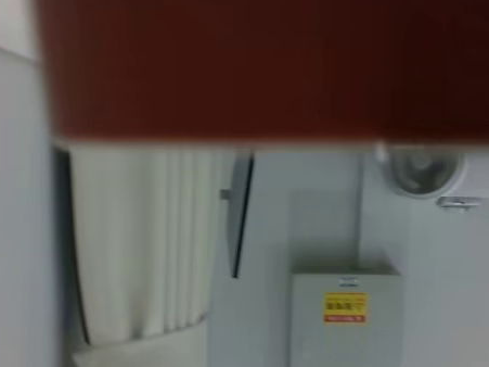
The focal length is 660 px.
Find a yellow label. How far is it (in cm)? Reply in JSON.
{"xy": [345, 307], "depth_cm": 287.8}
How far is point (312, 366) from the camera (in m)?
2.924
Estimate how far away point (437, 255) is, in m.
2.875
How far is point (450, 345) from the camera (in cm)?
291.6
